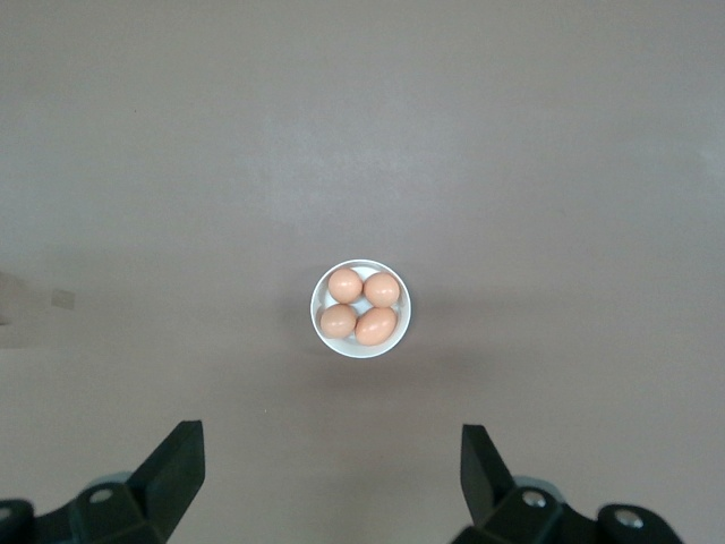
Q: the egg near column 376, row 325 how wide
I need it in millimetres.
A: 38mm.
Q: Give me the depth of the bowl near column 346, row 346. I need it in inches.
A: 20.9in.
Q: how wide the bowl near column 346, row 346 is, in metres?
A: 0.121m.
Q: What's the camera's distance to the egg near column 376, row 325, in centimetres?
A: 51.6cm.
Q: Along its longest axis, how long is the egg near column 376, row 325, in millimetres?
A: 55mm.
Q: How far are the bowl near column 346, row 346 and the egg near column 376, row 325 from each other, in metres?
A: 0.048m.
